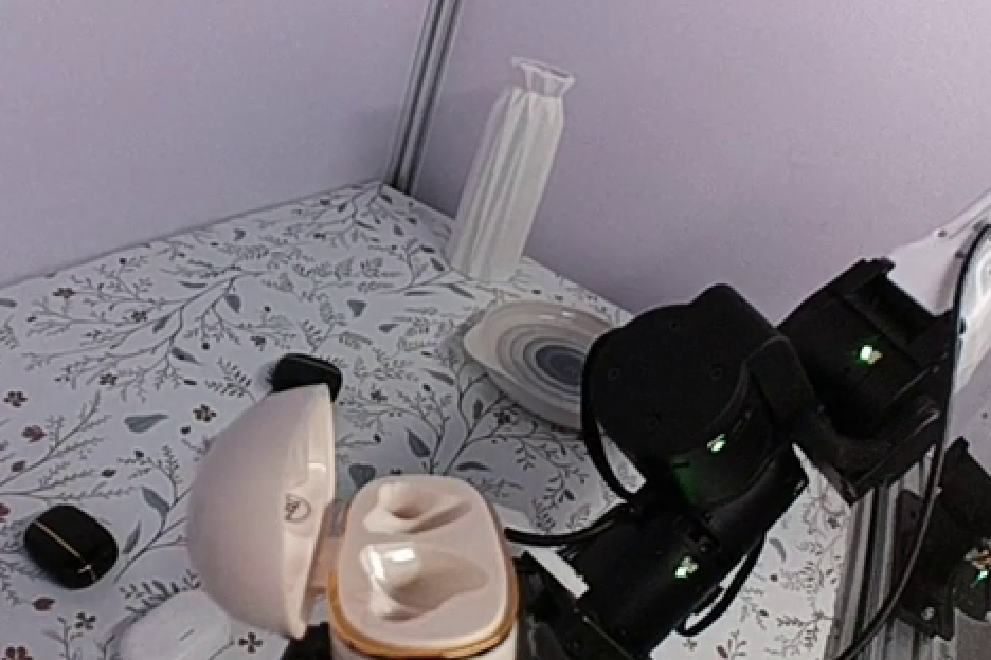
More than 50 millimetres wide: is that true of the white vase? yes
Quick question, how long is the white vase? The estimate for the length of the white vase is 243 millimetres.
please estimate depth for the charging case The charging case lies at roughly 80 millimetres from the camera.
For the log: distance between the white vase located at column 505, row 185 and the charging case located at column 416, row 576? The actual distance between the white vase located at column 505, row 185 and the charging case located at column 416, row 576 is close to 684 millimetres.
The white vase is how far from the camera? The estimated depth of the white vase from the camera is 743 millimetres.
